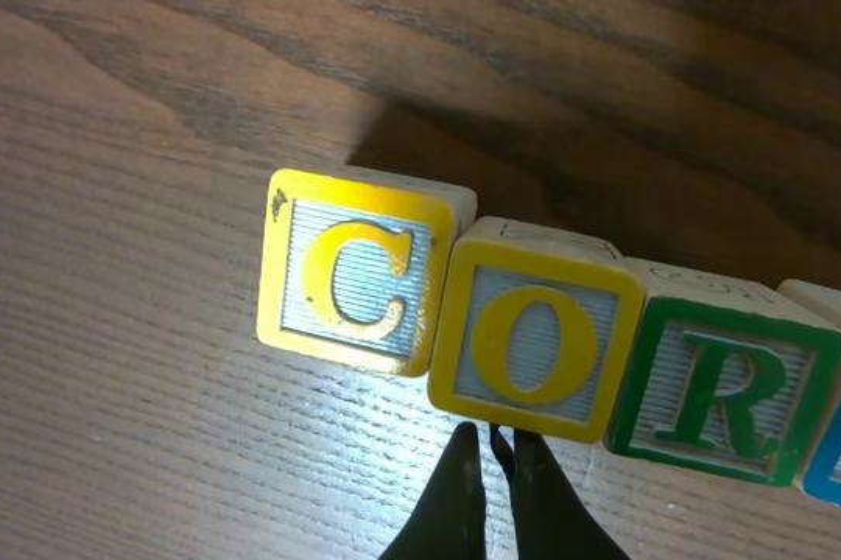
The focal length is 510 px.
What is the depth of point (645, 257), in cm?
10.4
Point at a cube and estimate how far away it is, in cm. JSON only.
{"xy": [735, 358], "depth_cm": 7.5}
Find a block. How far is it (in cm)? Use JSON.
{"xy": [365, 224], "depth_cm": 7.8}
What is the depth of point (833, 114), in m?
0.094
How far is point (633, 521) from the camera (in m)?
0.117
